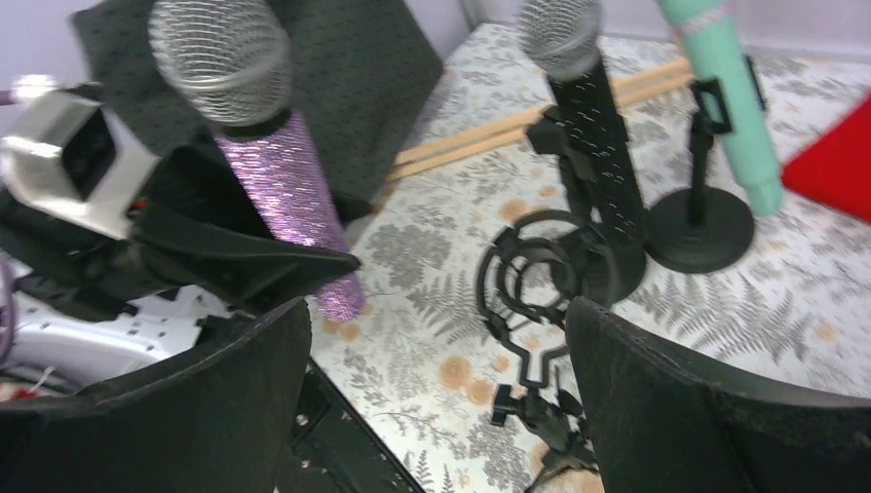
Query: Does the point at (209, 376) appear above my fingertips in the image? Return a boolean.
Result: False.
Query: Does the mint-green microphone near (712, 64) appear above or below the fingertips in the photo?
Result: In the photo, the mint-green microphone near (712, 64) is above the fingertips.
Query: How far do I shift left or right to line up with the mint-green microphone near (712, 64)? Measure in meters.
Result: Close to 0.202 meters to the right.
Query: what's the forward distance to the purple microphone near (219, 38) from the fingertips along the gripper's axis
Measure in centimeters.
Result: About 9.0 centimeters, forward only.
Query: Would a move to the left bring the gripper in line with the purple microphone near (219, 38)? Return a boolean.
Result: true
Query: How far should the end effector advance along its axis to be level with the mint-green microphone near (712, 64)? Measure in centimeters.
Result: It's 23.3 centimeters.
